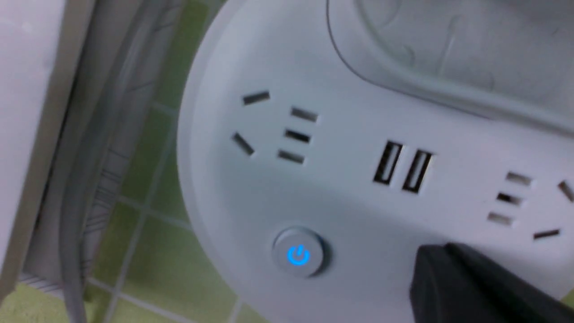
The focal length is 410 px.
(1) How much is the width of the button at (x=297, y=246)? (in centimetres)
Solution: About 1.5 centimetres, judging by the image.
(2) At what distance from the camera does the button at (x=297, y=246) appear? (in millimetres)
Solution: Approximately 117 millimetres.
